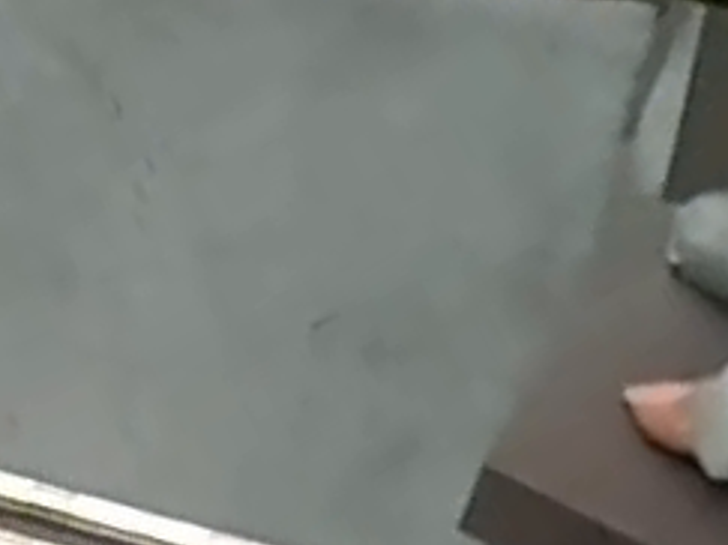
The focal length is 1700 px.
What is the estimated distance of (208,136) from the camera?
367 millimetres

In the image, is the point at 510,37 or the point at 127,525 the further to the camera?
the point at 510,37

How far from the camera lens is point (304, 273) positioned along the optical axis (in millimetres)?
352

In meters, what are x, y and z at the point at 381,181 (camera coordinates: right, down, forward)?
(0.004, -0.019, 0.363)

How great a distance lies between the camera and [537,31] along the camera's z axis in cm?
38.8

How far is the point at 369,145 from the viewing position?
368mm

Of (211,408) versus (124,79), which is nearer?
(211,408)

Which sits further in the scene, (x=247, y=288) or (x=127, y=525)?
(x=247, y=288)

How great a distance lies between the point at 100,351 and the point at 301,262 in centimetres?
4.6

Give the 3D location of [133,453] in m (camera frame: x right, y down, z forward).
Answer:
(-0.045, 0.035, 0.328)

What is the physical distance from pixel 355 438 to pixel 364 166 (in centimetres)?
6.3

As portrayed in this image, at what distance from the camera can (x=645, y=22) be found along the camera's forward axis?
0.39 meters

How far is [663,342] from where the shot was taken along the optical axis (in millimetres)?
301

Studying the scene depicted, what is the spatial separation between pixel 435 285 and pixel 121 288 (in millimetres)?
65

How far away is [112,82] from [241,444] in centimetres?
9.3

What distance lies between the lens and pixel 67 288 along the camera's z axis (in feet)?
1.14

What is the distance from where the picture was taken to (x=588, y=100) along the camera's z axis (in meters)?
0.38

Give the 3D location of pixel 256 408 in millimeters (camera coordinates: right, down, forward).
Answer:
(-21, 27, 337)

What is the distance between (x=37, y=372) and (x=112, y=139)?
59 mm

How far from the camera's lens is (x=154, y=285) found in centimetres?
34.9

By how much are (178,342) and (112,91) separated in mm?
65
